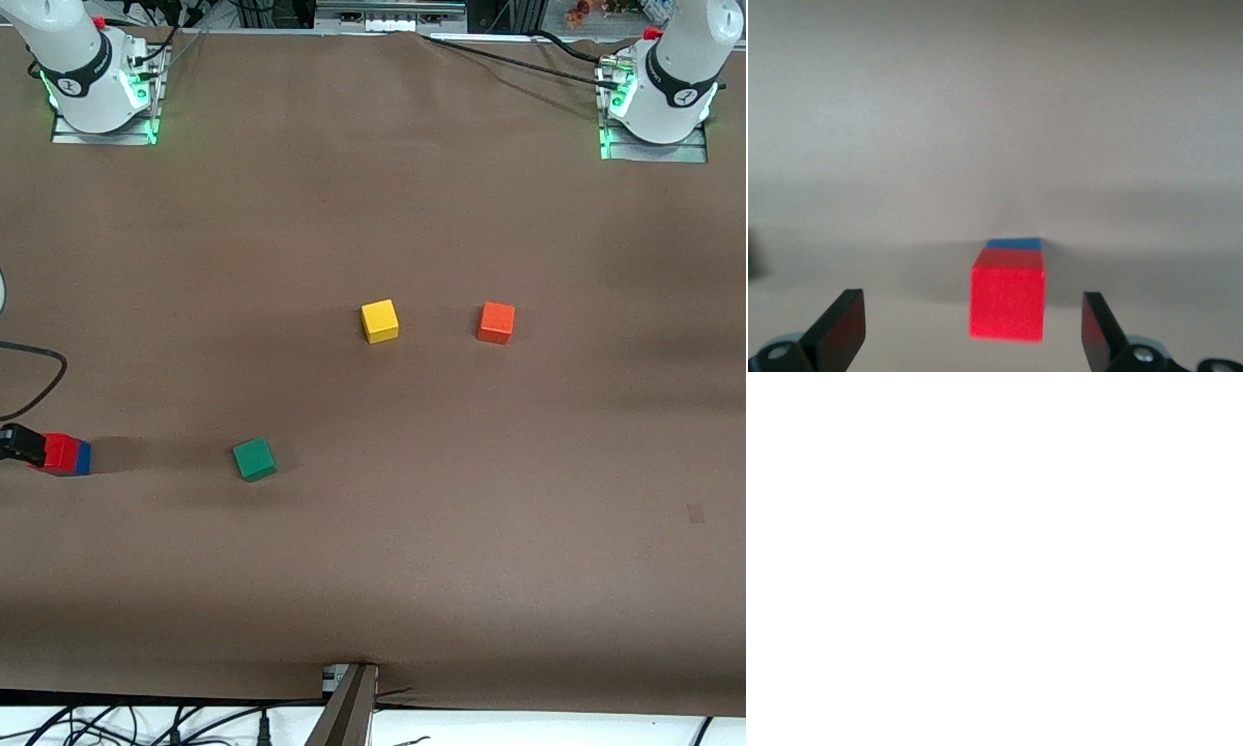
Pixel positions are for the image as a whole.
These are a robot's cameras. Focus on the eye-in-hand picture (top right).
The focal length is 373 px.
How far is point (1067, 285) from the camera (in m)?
0.337
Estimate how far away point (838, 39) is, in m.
0.346
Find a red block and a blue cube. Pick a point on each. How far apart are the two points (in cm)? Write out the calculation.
Red block: pixel (1008, 297), depth ≈ 25.3 cm
Blue cube: pixel (1015, 244), depth ≈ 32.3 cm
Difference in the image plane ≈ 2.2 cm
Depth difference = 32.3 - 25.3 = 7.0 cm
Total distance = sqrt(difference in the image plane^2 + depth difference^2) = sqrt(2.2^2 + 7.0^2) = 7.3 cm
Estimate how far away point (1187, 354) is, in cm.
33.1
